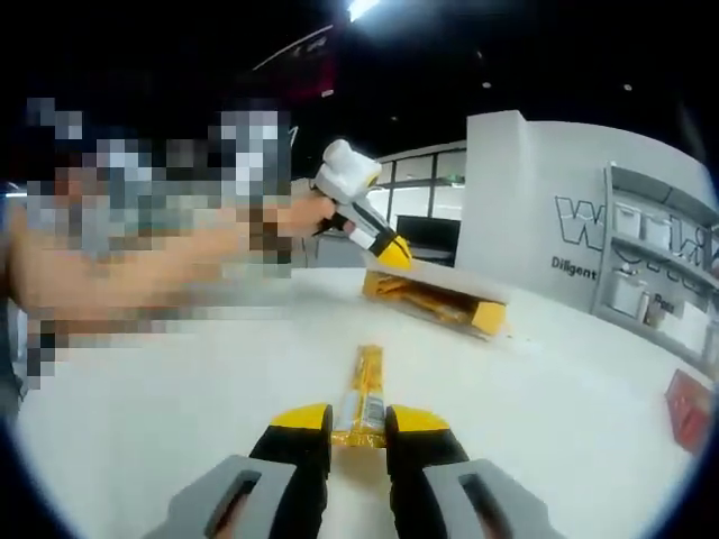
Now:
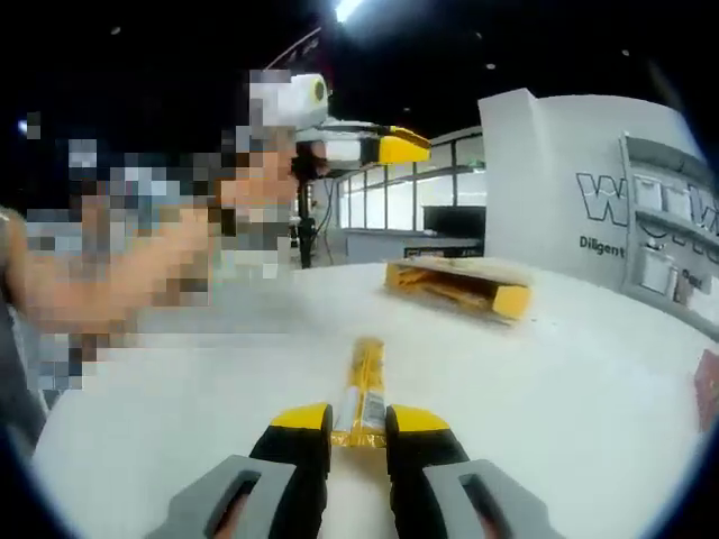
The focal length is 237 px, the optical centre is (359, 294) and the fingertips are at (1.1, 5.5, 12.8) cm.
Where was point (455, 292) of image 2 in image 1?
[433, 304]
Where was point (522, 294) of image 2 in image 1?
[501, 311]
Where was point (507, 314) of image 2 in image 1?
[485, 330]
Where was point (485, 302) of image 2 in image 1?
[465, 316]
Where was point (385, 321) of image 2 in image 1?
[366, 327]
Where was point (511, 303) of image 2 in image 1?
[490, 319]
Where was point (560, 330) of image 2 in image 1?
[536, 347]
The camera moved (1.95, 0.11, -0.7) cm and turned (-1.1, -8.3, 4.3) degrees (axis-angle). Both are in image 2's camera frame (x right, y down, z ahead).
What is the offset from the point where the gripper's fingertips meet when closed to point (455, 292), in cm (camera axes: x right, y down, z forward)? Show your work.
In image 1: (433, 304)
Lens distortion: too large to triangulate
Estimated depth: about 33.7 cm
Right of the camera: about 14.4 cm
Down from the camera: about -0.3 cm
From the fingertips = (right, down, depth) - fingertips = (14.4, -0.3, 33.7) - (1.1, 5.5, 12.8) = (13.3, -5.8, 20.9) cm
Between the fingers? no
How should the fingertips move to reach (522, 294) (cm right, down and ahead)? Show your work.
In image 1: (501, 311)
Lens distortion: too large to triangulate
Estimated depth: about 25.5 cm
Right of the camera: about 21.2 cm
Down from the camera: about 0.0 cm
From the fingertips = (right, down, depth) - fingertips = (21.2, 0.0, 25.5) - (1.1, 5.5, 12.8) = (20.1, -5.5, 12.7) cm
Between the fingers? no
